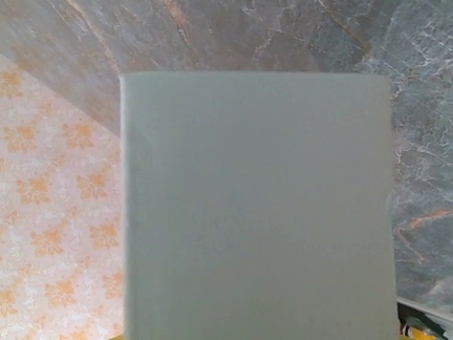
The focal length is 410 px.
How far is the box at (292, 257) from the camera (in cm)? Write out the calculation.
Actual size ≈ 4.0 cm
Endpoints: (125, 261), (394, 256)
Apparent size = √((394 - 125)² + (261 - 256)²) = 269 px
Distance from the camera = focal length × actual size / apparent size = 410 × 4.0 / 269 = 6.1 cm
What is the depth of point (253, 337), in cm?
6.0
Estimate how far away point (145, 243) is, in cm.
6.0
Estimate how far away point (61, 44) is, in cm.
36.9
